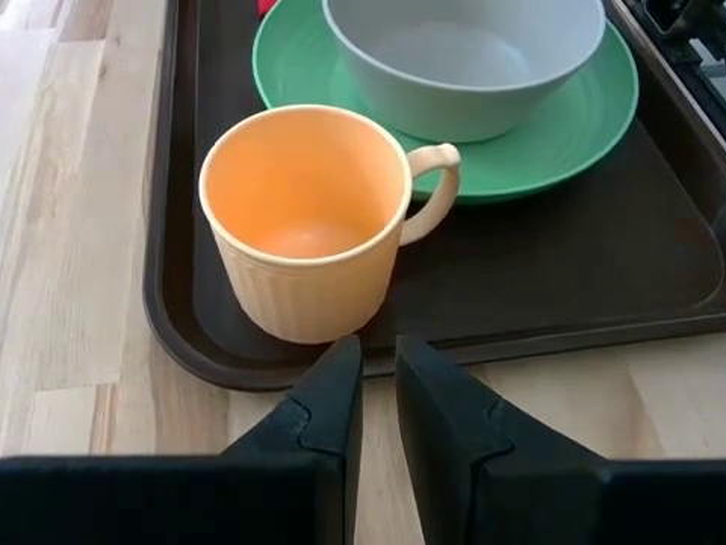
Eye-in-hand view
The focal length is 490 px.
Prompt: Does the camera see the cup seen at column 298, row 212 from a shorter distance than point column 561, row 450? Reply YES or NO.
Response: NO

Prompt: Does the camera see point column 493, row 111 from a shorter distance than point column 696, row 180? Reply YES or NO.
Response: YES

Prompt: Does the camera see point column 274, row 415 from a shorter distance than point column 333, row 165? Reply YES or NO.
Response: YES

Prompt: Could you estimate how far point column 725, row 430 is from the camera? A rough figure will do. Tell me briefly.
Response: That's 24 cm.

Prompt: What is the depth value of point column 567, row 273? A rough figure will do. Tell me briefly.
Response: Point column 567, row 273 sits about 28 cm away.

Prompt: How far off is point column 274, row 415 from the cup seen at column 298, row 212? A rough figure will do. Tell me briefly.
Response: The distance is about 20 cm.

